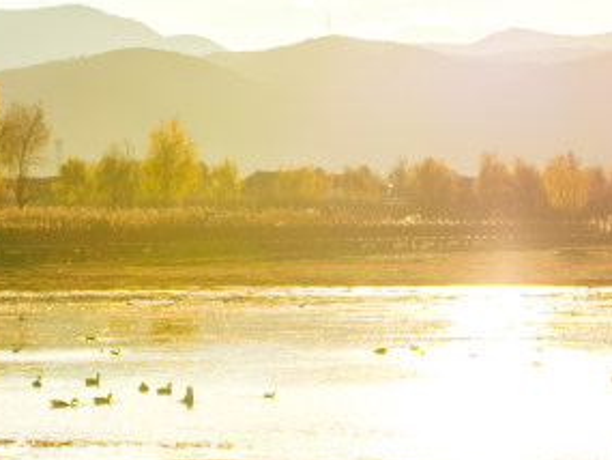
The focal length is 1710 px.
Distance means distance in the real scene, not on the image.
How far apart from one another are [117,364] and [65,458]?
1753 centimetres

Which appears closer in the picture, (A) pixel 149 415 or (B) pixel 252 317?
(A) pixel 149 415

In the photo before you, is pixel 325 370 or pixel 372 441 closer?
pixel 372 441

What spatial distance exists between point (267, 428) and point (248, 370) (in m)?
11.7

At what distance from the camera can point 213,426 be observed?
39.4m

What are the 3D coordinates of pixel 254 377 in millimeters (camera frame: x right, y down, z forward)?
(-1470, 4193, 48975)

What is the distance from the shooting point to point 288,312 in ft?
243

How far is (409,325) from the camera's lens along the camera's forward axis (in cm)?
6713

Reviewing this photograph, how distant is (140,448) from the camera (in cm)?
3662

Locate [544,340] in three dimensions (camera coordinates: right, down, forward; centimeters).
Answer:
(844, 391, 6071)

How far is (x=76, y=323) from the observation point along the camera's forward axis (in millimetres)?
68504

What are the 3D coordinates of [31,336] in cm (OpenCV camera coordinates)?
(-1002, 387, 6257)

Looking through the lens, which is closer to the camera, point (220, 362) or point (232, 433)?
point (232, 433)

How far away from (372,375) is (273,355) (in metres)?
6.53

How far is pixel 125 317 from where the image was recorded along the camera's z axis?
7181 centimetres

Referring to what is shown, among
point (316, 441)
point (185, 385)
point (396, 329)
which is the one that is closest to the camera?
point (316, 441)

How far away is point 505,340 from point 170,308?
68.1 feet

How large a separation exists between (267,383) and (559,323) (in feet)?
79.0

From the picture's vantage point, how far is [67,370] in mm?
50906

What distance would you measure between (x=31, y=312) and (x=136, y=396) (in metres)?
30.7

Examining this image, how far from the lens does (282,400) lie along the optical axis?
4363cm

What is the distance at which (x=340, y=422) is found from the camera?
40.1 metres

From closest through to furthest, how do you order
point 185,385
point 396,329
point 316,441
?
point 316,441
point 185,385
point 396,329
